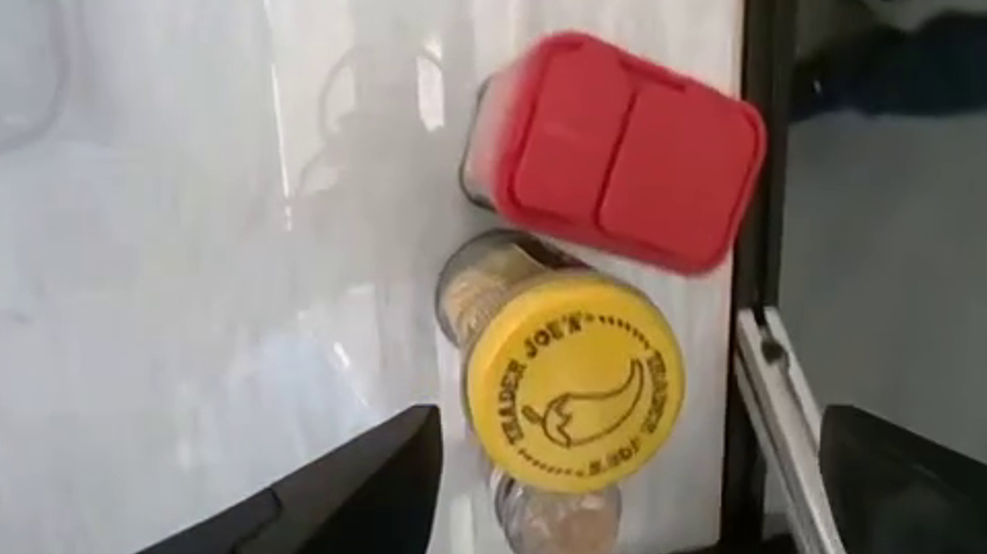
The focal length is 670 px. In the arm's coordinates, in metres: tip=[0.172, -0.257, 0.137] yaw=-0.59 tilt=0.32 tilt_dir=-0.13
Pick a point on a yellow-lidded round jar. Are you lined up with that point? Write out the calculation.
Yellow-lidded round jar: at (573, 384)
Where the gripper would land: (581, 383)
Gap right in the image ~ -0.002 m
Gap up in the image ~ 0.000 m
Image right, in the arm's axes = (cos(yaw), sin(yaw)) = (cos(-0.59), sin(-0.59)) = (0.831, -0.556)
Image up, in the arm's axes = (-sin(yaw), cos(yaw)) = (0.556, 0.831)
Move = gap right * image right + gap up * image up = -0.002 * (0.831, -0.556) + 0.000 * (0.556, 0.831) = (-0.002, 0.001) m
Target = tip + move = (0.172, -0.257) + (-0.002, 0.001) = (0.170, -0.256) m
Length of the move = sqrt((-0.002)**2 + 0.001**2) = 0.002 m
Lined up (within 0.02 m)? 0.002 < 0.02, so yes
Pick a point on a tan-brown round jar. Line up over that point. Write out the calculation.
Tan-brown round jar: at (557, 524)
Where the gripper would land: (581, 383)
Gap right in the image ~ 0.009 m (measured parallel to the ground, though from here the point appears left of the landing spot)
Gap up in the image ~ -0.064 m
Image right, in the arm's axes = (cos(yaw), sin(yaw)) = (cos(-0.59), sin(-0.59)) = (0.831, -0.556)
Image up, in the arm's axes = (-sin(yaw), cos(yaw)) = (0.556, 0.831)
Move = gap right * image right + gap up * image up = 0.009 * (0.831, -0.556) + (-0.064) * (0.556, 0.831) = (-0.028, -0.058) m
Target = tip + move = (0.172, -0.257) + (-0.028, -0.058) = (0.144, -0.315) m
Length of the move = sqrt((-0.028)**2 + (-0.058)**2) = 0.064 m
Lined up already (within 0.02 m)? 0.064 >= 0.02, so no
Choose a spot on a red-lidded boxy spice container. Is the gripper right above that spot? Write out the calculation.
Red-lidded boxy spice container: at (621, 147)
Where the gripper would land: (581, 383)
Gap right in the image ~ 0.019 m
Gap up in the image ~ 0.049 m
Image right, in the arm's axes = (cos(yaw), sin(yaw)) = (cos(-0.59), sin(-0.59)) = (0.831, -0.556)
Image up, in the arm's axes = (-sin(yaw), cos(yaw)) = (0.556, 0.831)
Move = gap right * image right + gap up * image up = 0.019 * (0.831, -0.556) + 0.049 * (0.556, 0.831) = (0.043, 0.030) m
Target = tip + move = (0.172, -0.257) + (0.043, 0.030) = (0.215, -0.227) m
Length of the move = sqrt(0.043**2 + 0.030**2) = 0.052 m
Lined up (within 0.02 m)? 0.052 >= 0.02, so no
